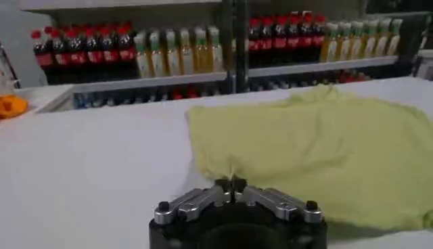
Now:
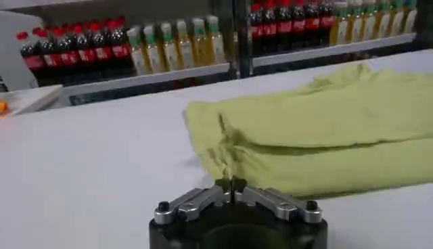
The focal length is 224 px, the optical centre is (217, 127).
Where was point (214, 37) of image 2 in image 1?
[214, 47]
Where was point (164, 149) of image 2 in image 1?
[167, 152]
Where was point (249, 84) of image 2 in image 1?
[241, 99]
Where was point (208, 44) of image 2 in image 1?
[208, 54]
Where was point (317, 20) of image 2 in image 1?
[309, 39]
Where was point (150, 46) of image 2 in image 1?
[154, 52]
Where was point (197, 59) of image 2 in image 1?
[197, 66]
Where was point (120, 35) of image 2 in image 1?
[127, 40]
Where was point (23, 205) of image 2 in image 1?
[61, 189]
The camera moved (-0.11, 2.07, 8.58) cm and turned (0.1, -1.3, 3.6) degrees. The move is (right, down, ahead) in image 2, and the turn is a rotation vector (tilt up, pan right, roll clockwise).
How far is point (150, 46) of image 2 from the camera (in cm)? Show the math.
Match in image 1: (154, 52)
Lens distortion: small
Without the rotation = (154, 52) rotated by (-0.1, 1.3, -3.6) degrees = (155, 57)
Parallax in y = 57 - 46 = 11 px
Pixels from centre = 57 - 127 = -70 px
Depth = (focal length · move down - pixels from centre · move ahead) / parallax = (224 · 2.07 - (-70) · 8.58) / 11 = (463.68 - (-600.6)) / 11 = 1064.28 / 11 = 96.8 cm
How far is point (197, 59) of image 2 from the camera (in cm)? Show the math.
Match in image 1: (197, 66)
Lens distortion: small
Without the rotation = (197, 66) rotated by (-0.1, 1.3, -3.6) degrees = (198, 68)
Parallax in y = 68 - 59 = 9 px, too small to triangulate
Depth ≈ 102.7 cm
